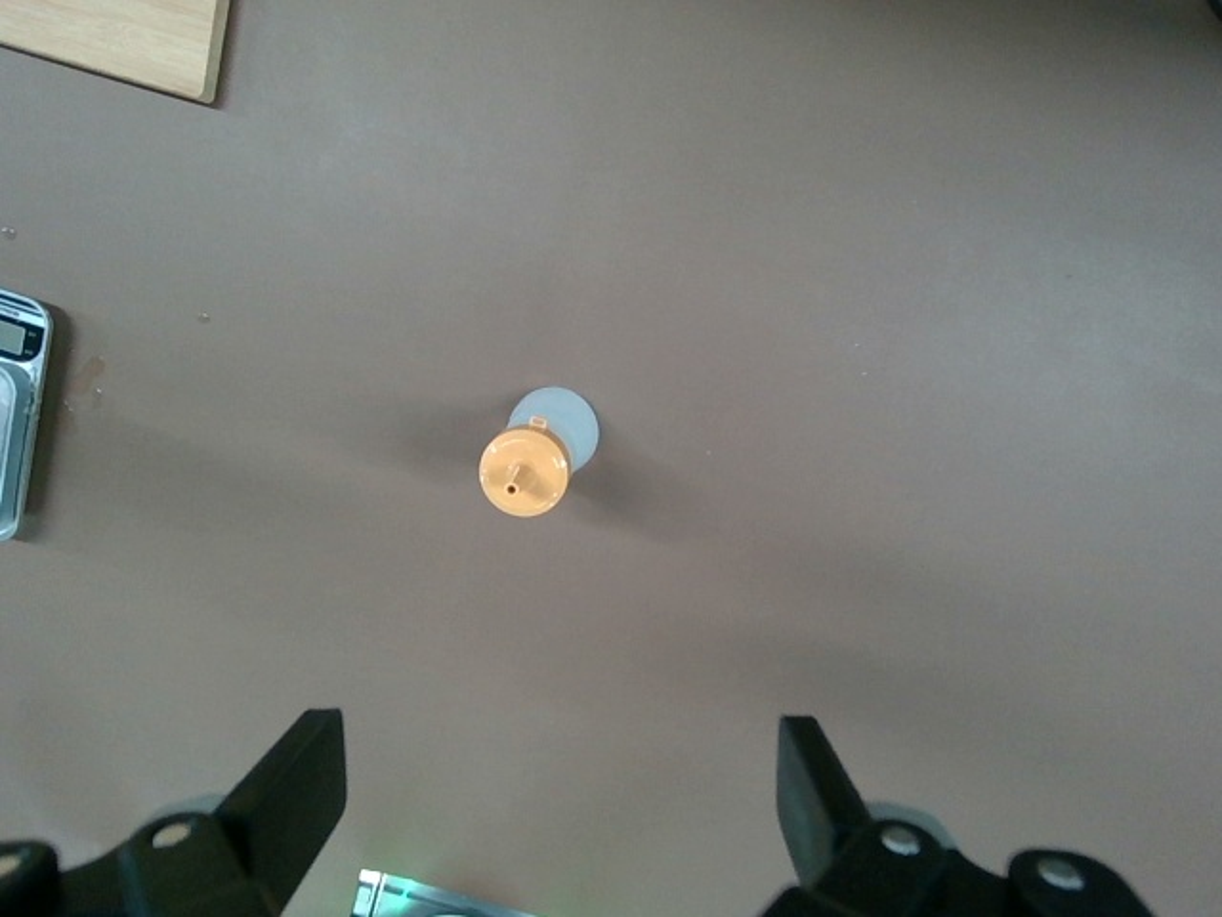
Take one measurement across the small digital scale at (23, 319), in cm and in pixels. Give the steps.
Physical size: about 16.4 cm
Edge pixels: (25, 297), (25, 497)
Apparent size = 497 - 297 = 200 px
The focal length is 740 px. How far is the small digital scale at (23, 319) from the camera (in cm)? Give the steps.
Distance from the camera = focal length * physical size / apparent size = 740 * 16.4 / 200 = 60.7 cm
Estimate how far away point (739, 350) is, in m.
0.574
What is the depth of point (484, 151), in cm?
55.0
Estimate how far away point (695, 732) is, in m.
0.641
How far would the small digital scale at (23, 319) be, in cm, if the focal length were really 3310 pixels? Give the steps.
Distance from the camera = focal length * physical size / apparent size = 3310 * 16.4 / 200 = 271.4 cm
